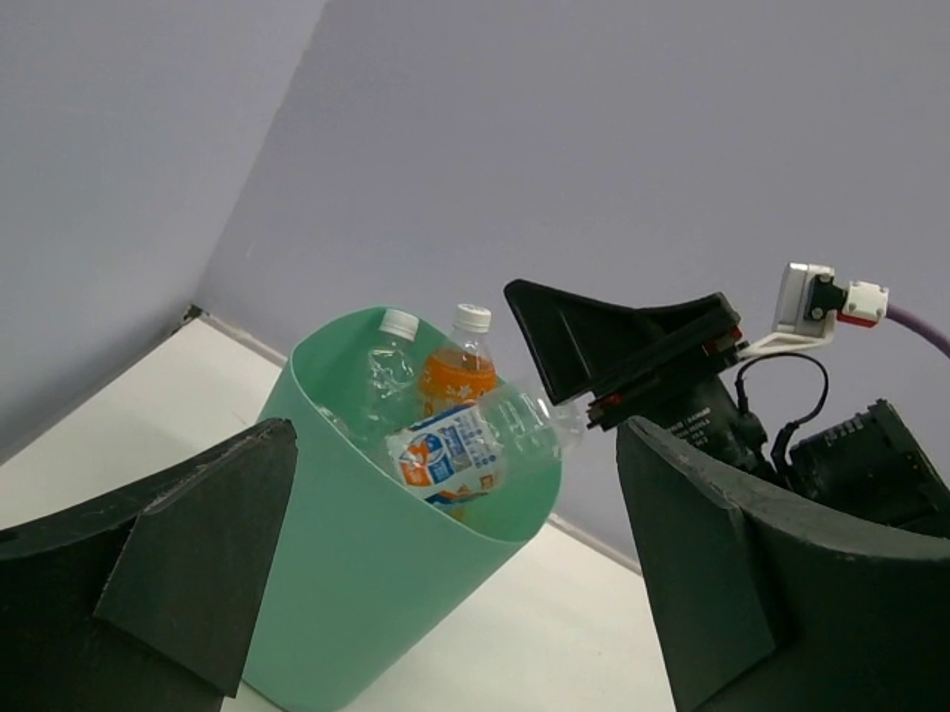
(1) Must the jaws be moved left so they line up with the bin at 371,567?
Solution: Yes.
(2) Along the direction of approach, how far does the white cap at 472,318 lie ahead of the tips?
Solution: 23.9cm forward.
(3) distance from fingertips to the bottle at 460,374?
Solution: Around 31.4cm, I'd say.
(4) How far forward must the end effector still travel before its fingertips draw level with the bin?
Solution: 4.6cm forward.
